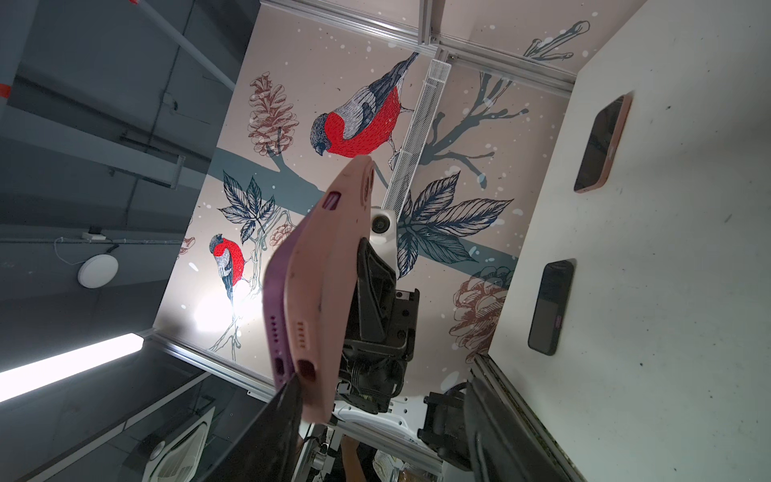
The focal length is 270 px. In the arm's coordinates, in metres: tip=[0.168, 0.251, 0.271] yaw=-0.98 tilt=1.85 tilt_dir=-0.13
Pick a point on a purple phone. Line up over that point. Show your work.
Purple phone: pixel (282, 365)
Where the gripper would land: (381, 391)
Error right in the image ≈ -0.007 m
Error up in the image ≈ -0.001 m
Image right, in the arm's axes = (cos(yaw), sin(yaw)) = (cos(-0.98), sin(-0.98)) = (0.557, -0.830)
Image up, in the arm's axes = (-sin(yaw), cos(yaw)) = (0.830, 0.557)
Move = error right · image right + error up · image up = -0.007 · (0.557, -0.830) + (-0.001) · (0.830, 0.557) = (-0.005, 0.005) m
New position = tip + move = (0.168, 0.251) + (-0.005, 0.005) = (0.163, 0.256) m
Distance to move = √((-0.005)² + 0.005²) = 0.007 m
Lined up already (within 0.02 m)? 0.007 < 0.02, so yes
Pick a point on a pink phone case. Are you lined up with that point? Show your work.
Pink phone case: pixel (322, 276)
Where the gripper would land: (381, 391)
Error right in the image ≈ 0.024 m (measured parallel to the ground, though from here the point appears left of the landing spot)
Error up in the image ≈ -0.017 m (measured parallel to the ground, though from here the point appears above the landing spot)
Image right, in the arm's axes = (cos(yaw), sin(yaw)) = (cos(-0.98), sin(-0.98)) = (0.557, -0.830)
Image up, in the arm's axes = (-sin(yaw), cos(yaw)) = (0.830, 0.557)
Move = error right · image right + error up · image up = 0.024 · (0.557, -0.830) + (-0.017) · (0.830, 0.557) = (-0.001, -0.029) m
New position = tip + move = (0.168, 0.251) + (-0.001, -0.029) = (0.167, 0.222) m
Distance to move = √((-0.001)² + (-0.029)²) = 0.029 m
Lined up (within 0.02 m)? 0.029 ≥ 0.02, so no
